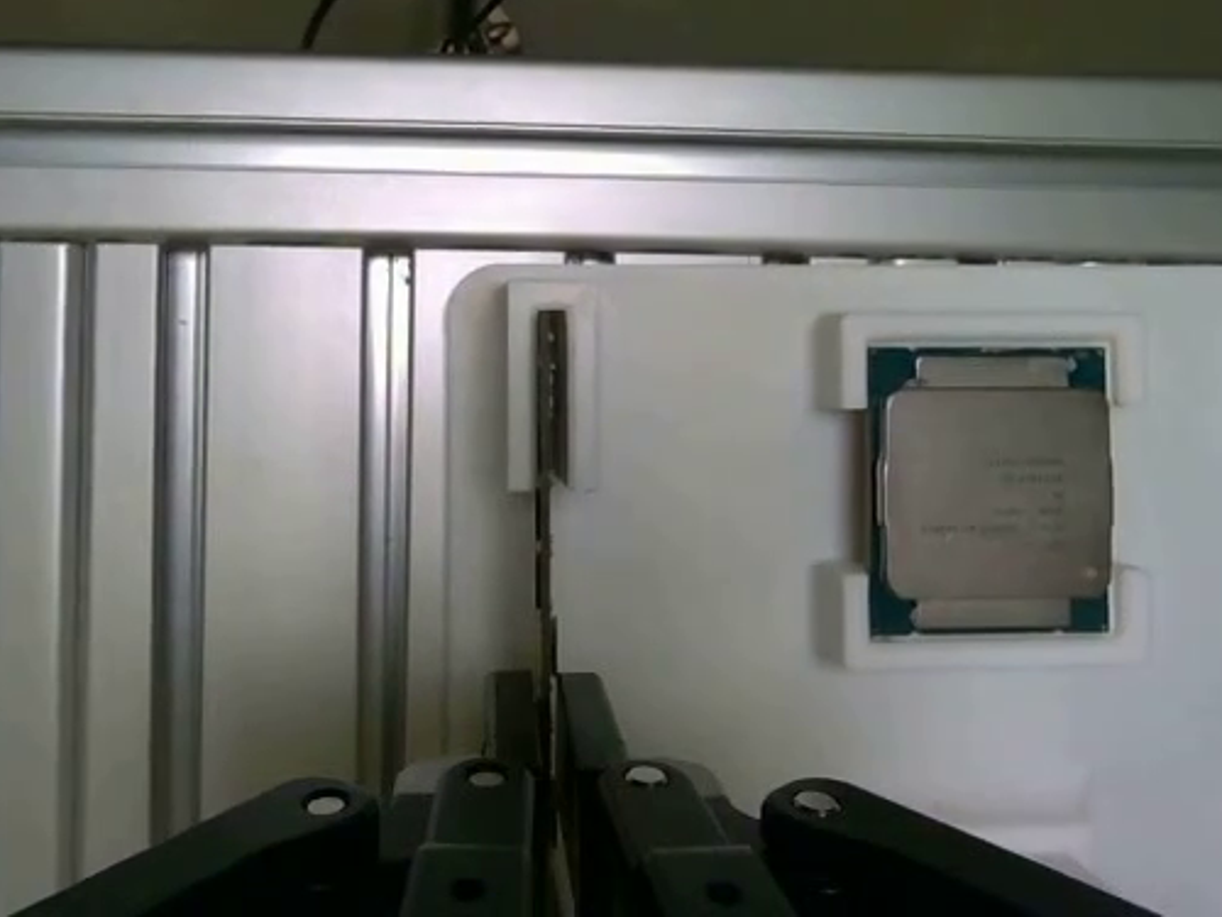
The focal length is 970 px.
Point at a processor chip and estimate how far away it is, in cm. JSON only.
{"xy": [991, 441], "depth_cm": 17.2}
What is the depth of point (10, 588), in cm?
18.4
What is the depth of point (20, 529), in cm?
18.4
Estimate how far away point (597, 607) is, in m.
0.182
